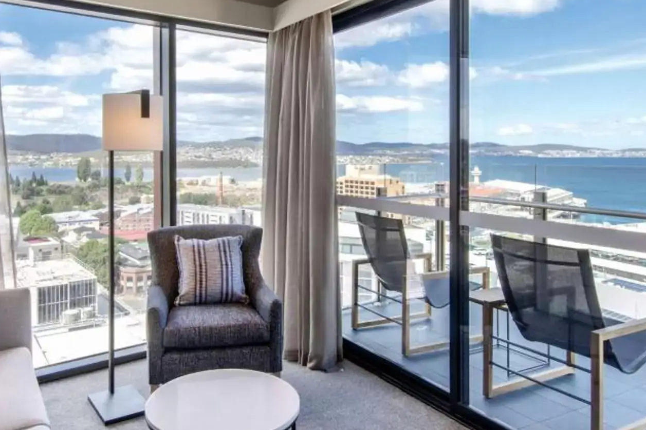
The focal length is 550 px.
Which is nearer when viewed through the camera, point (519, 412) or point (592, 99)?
point (592, 99)

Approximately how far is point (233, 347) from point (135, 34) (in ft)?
6.59

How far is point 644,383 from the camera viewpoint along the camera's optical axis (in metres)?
2.58

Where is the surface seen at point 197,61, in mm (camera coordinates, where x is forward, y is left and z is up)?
(3538, 875, 1054)

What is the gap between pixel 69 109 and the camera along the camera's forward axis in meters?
3.10

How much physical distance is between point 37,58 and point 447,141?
7.68 ft

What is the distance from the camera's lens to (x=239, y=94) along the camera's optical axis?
12.2 ft

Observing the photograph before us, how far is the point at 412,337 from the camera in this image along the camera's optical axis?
334cm

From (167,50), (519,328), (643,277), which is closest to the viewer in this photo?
(643,277)

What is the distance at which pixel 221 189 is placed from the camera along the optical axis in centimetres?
375

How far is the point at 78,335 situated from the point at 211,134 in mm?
1512

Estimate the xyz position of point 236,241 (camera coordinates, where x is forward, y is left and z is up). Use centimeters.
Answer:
(324, 54, -14)

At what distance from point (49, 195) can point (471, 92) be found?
2408 mm

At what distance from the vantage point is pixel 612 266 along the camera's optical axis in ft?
7.48

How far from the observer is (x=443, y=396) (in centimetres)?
299

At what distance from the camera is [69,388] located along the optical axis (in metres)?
3.08

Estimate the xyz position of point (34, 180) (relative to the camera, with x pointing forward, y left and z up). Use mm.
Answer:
(3011, 1681, 210)

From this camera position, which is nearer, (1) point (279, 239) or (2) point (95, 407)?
(2) point (95, 407)

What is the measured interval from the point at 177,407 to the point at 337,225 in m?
1.68

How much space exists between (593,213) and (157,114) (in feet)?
6.60

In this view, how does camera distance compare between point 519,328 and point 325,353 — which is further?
point 325,353

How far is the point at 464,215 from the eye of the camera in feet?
9.09

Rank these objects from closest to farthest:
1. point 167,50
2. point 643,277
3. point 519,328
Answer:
point 643,277, point 519,328, point 167,50
